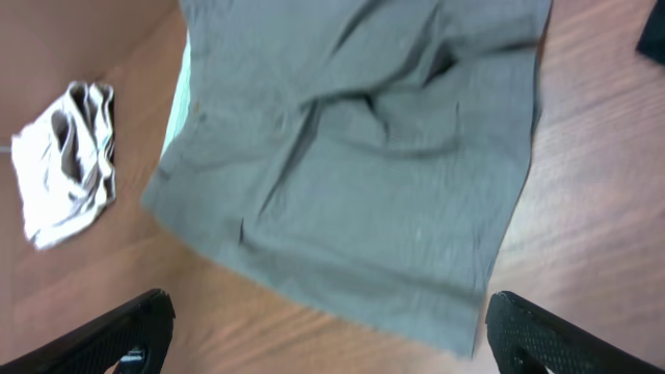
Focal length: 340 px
Query: Can you tell how far the spot at pixel x=462, y=220 is from the camera? Roughly is fine.
Result: 31 centimeters
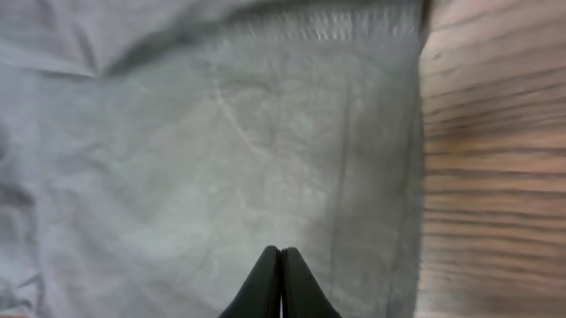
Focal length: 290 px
Query: Can you tell how far the spot at pixel x=142, y=67 is from the camera? Roughly is fine.
Result: 19 centimeters
